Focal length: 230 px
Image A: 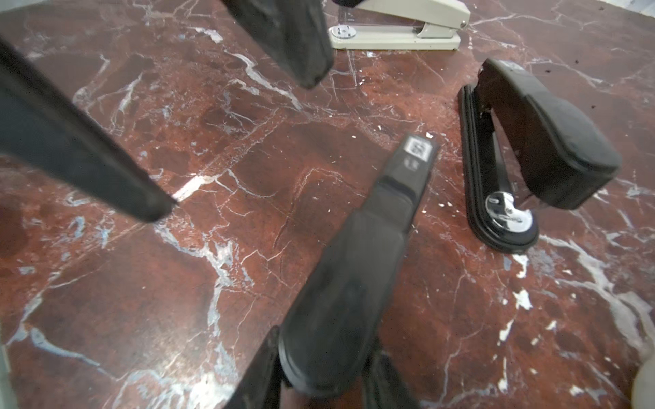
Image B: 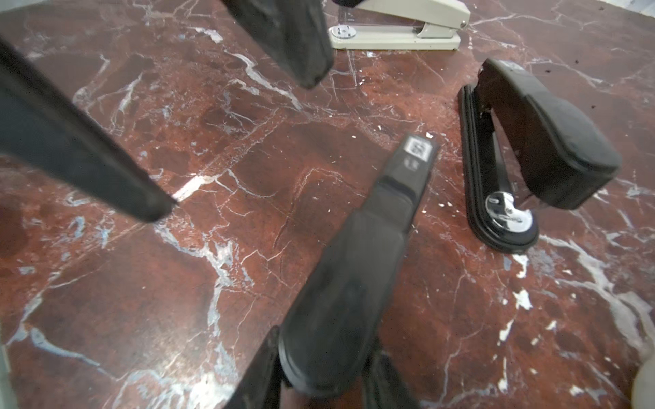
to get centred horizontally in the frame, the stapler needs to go left.
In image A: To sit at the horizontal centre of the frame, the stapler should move left.
